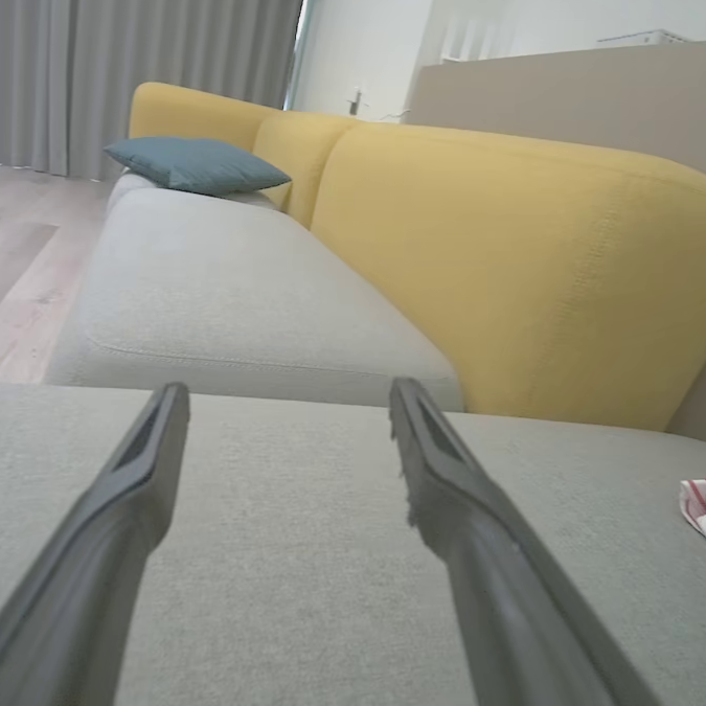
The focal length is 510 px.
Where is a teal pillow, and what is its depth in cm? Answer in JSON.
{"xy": [200, 165], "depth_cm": 162.7}
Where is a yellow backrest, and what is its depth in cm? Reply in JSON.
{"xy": [553, 252], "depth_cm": 66.2}
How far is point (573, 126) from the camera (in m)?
1.06
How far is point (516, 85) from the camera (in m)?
1.26
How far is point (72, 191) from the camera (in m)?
2.96
